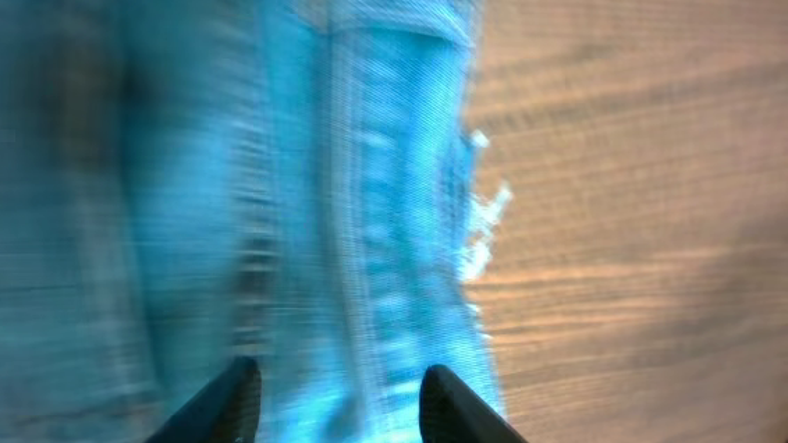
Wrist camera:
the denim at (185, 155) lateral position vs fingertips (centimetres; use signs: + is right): -6.6
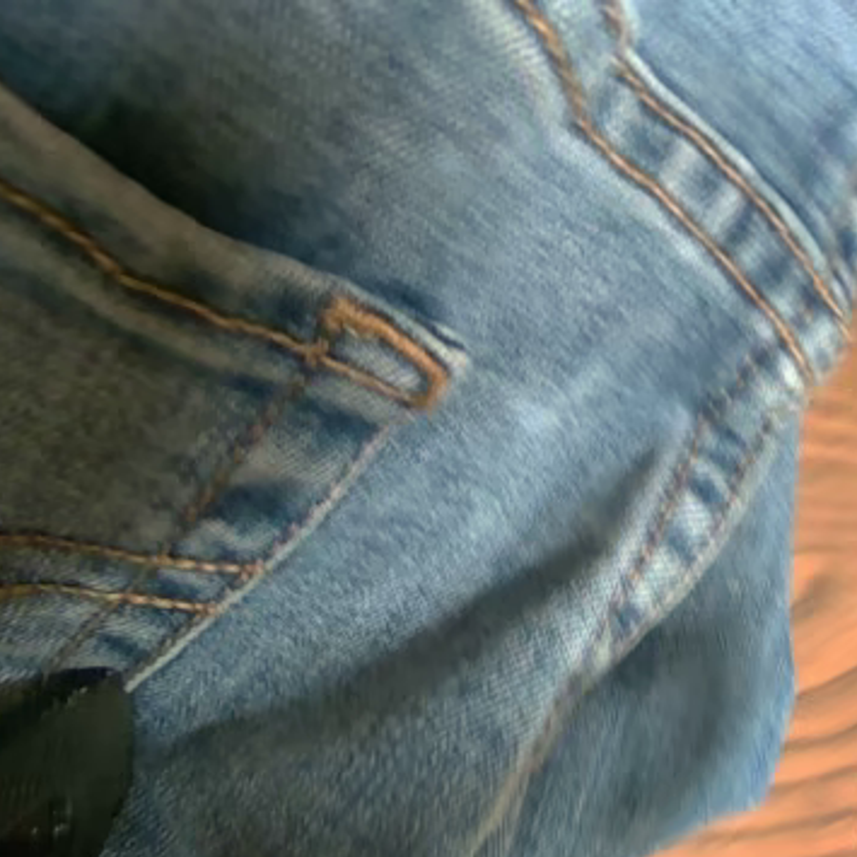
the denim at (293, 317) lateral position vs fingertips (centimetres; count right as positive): -3.0
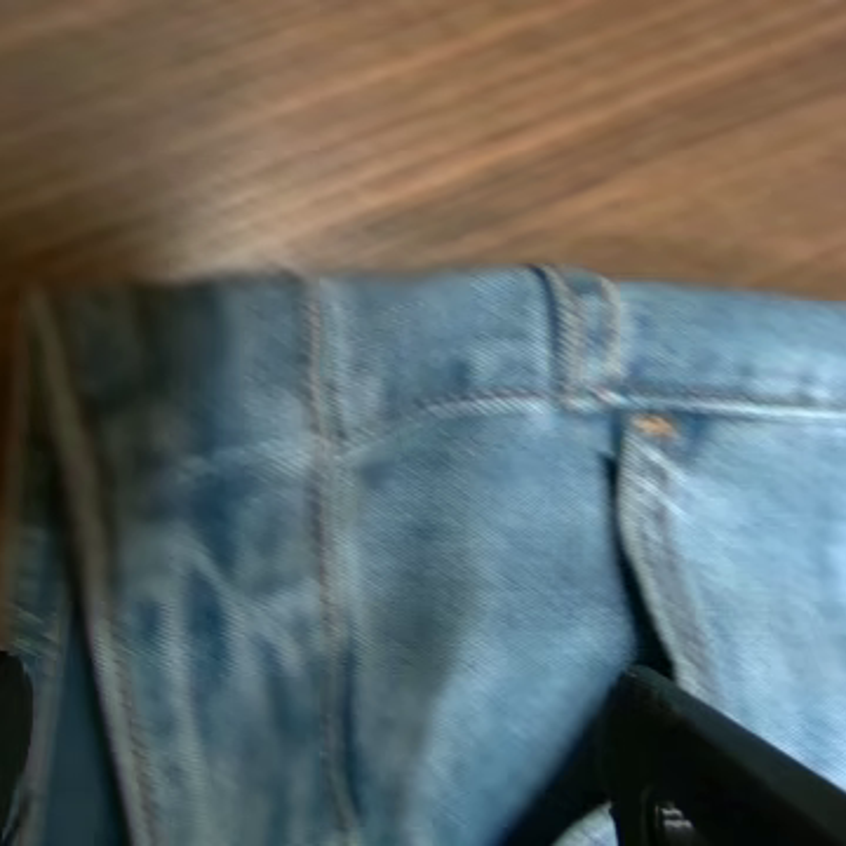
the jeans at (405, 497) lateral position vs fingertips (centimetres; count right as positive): 1.6
